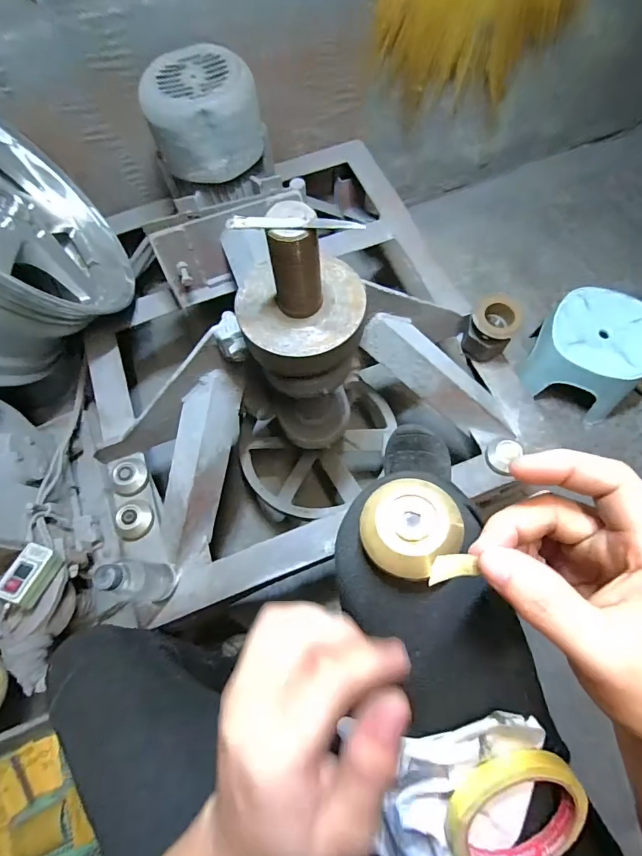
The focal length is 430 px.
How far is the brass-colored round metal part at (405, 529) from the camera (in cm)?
25.7
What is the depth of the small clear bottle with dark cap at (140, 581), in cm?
57.3
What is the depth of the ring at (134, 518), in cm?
69.0
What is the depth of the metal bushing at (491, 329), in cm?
74.0
